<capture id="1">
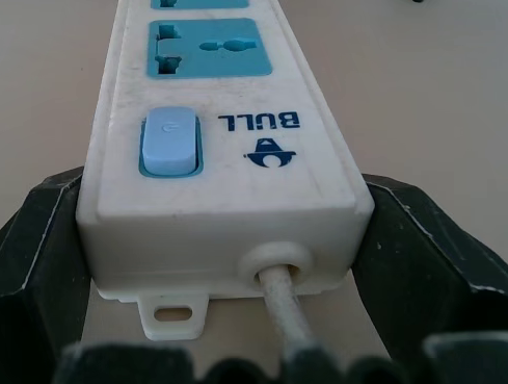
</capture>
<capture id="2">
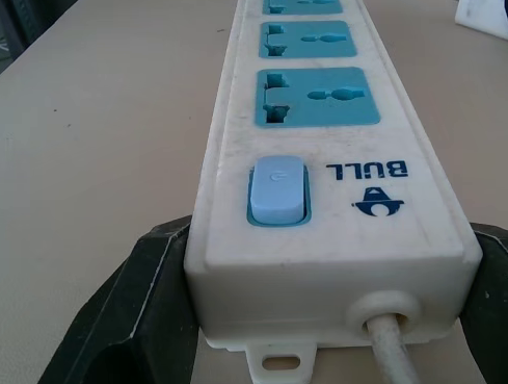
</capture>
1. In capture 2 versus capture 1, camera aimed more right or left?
Left
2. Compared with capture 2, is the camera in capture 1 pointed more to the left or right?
Right
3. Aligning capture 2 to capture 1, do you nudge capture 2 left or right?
Left
